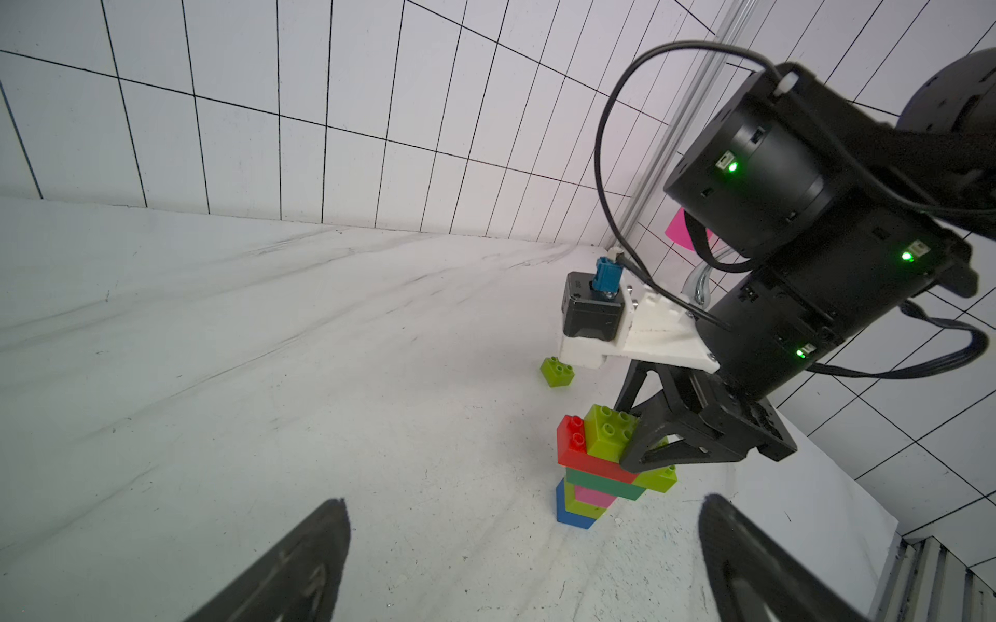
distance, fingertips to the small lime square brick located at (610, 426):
18 centimeters.
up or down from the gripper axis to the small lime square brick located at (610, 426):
Down.
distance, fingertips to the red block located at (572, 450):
18 centimeters.
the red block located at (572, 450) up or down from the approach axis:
Down.
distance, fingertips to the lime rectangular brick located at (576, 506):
23 centimeters.
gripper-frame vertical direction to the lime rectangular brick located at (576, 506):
Down.
